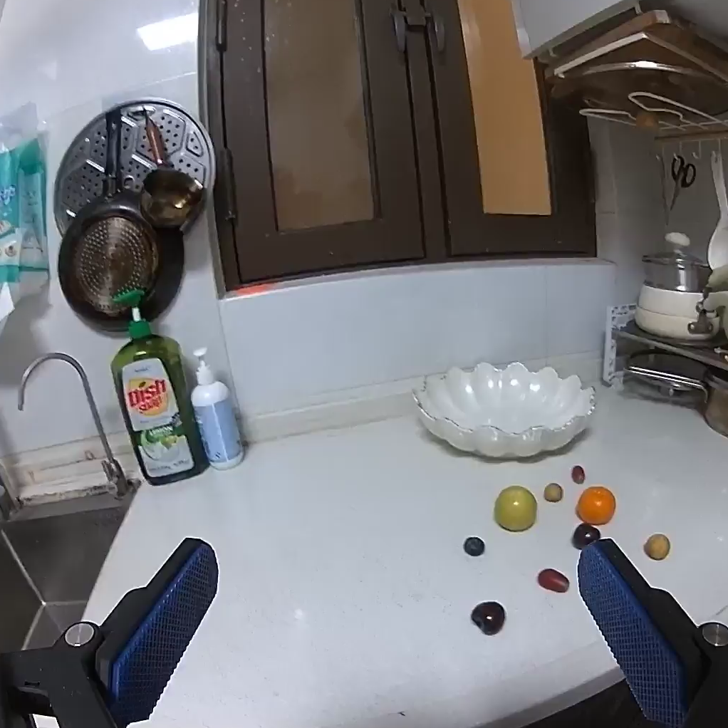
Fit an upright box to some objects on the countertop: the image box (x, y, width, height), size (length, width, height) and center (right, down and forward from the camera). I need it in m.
dark purple cherry: [471, 601, 35, 34], [0.026, 0.019, 0.021], [0.101, 0.213, 0.309] m

